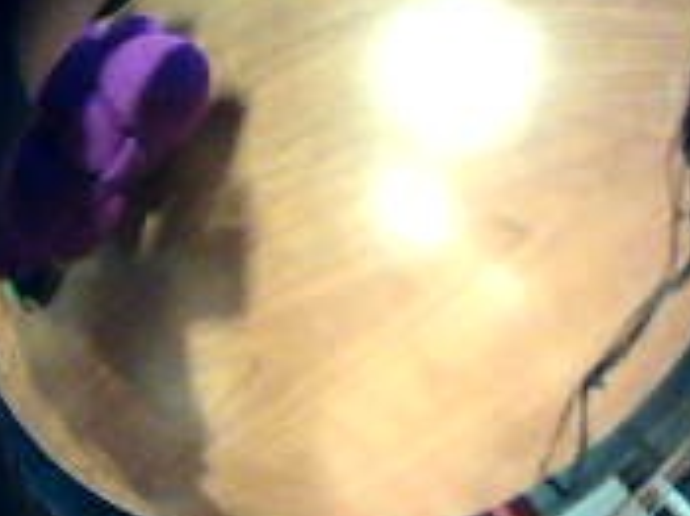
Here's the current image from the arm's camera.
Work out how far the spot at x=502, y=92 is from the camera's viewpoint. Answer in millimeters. Approx. 93 millimeters.
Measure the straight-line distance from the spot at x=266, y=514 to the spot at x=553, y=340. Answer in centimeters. Approx. 21.5 centimeters.
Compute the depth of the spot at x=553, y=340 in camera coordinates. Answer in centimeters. Approx. 13.4 centimeters.
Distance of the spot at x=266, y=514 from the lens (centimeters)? Approx. 15.7 centimeters.
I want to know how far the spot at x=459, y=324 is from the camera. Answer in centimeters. Approx. 12.4 centimeters.
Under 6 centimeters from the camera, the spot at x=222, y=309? No.
